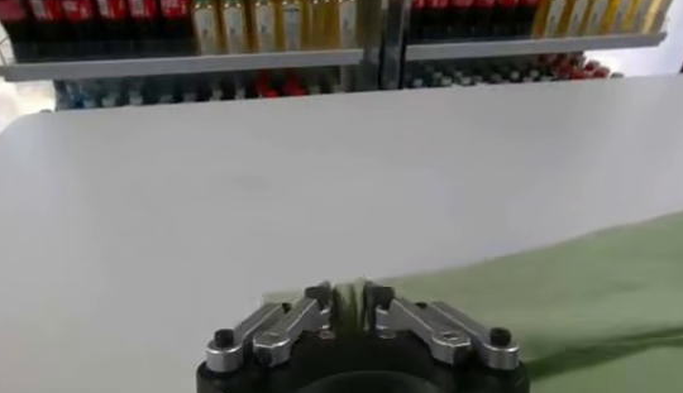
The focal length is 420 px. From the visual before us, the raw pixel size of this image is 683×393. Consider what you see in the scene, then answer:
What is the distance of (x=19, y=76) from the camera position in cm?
95.8

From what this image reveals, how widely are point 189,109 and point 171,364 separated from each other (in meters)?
0.397

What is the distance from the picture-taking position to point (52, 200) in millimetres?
372

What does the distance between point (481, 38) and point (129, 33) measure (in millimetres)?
953

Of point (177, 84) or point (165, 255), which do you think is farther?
point (177, 84)

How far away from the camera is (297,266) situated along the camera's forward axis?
12.46 inches

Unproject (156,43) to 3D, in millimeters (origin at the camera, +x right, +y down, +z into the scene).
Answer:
(-463, -382, 1014)

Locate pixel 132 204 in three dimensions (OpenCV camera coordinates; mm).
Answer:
(-193, 7, 374)

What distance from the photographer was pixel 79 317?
0.266 m

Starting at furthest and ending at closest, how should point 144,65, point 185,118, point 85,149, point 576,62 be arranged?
point 576,62, point 144,65, point 185,118, point 85,149

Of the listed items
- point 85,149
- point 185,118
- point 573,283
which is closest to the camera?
point 573,283

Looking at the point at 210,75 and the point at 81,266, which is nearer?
the point at 81,266

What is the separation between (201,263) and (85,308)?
3.22 inches

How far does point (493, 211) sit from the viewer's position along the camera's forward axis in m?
0.386

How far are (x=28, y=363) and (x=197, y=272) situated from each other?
0.370 feet

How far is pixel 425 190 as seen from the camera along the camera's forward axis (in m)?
0.412

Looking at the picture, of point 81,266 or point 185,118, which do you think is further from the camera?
point 185,118

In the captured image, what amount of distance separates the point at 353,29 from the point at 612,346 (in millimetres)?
1015

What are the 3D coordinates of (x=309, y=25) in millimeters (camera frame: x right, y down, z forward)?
(-85, -447, 1085)

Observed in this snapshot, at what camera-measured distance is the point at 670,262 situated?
0.329 metres

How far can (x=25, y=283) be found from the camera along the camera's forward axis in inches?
11.32

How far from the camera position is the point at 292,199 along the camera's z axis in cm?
39.1

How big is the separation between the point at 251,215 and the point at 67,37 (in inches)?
36.07
